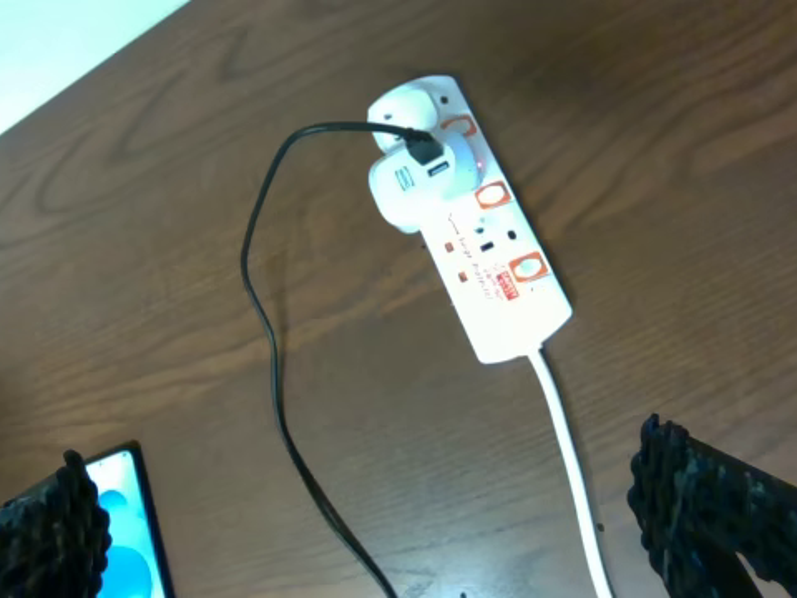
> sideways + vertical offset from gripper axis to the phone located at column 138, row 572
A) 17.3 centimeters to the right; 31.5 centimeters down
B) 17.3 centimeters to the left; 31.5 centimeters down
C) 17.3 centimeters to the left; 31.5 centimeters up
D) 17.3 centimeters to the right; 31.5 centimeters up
B
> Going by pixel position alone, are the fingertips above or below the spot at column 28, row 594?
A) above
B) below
A
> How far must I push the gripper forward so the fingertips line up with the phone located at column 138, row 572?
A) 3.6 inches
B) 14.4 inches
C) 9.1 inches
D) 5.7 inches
C
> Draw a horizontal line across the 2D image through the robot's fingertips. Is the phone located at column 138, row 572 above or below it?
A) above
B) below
B
